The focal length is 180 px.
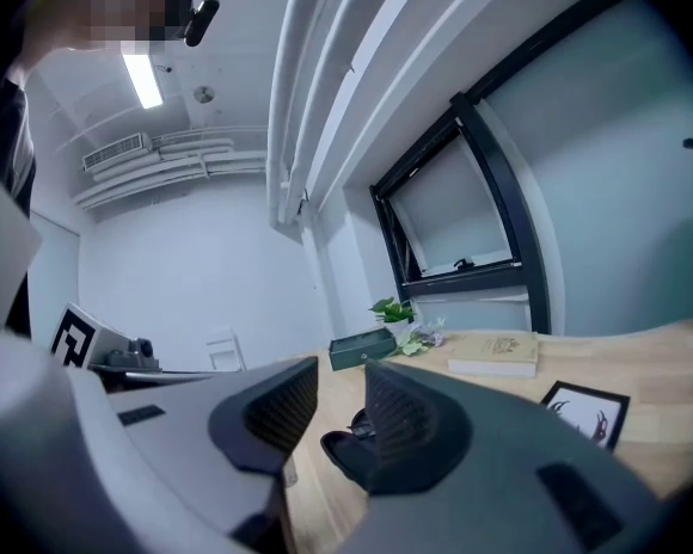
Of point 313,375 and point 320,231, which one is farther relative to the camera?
point 320,231

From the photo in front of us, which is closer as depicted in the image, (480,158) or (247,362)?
(480,158)

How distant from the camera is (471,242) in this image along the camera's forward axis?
97.8 cm

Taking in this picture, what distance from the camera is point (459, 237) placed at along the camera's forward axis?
1042mm

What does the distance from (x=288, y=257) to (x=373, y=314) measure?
1375 mm

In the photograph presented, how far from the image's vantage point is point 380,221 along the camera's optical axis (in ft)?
4.703

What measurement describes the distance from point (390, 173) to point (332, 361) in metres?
1.310

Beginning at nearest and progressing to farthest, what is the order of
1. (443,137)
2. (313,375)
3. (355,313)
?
(313,375) < (443,137) < (355,313)

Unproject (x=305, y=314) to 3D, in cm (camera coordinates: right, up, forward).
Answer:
(-50.3, -46.1, 214.7)

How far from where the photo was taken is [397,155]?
1.084 metres

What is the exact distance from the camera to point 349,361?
616 mm

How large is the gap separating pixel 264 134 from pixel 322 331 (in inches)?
104.96

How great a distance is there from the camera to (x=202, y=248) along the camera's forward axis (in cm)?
181.7

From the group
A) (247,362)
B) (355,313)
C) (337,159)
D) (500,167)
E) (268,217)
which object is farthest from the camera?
(268,217)

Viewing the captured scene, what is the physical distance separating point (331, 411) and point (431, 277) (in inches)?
43.33

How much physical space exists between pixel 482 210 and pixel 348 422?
1.152 meters

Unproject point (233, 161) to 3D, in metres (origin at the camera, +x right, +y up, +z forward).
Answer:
(-1.381, 1.411, 1.763)

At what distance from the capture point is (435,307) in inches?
47.04

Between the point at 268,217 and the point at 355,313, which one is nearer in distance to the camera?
the point at 355,313

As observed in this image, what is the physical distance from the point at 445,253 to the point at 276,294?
1810mm

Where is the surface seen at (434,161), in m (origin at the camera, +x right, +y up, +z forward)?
(0.573, 0.749, 0.986)

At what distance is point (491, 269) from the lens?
29.38 inches

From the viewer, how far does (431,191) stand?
1.098 metres
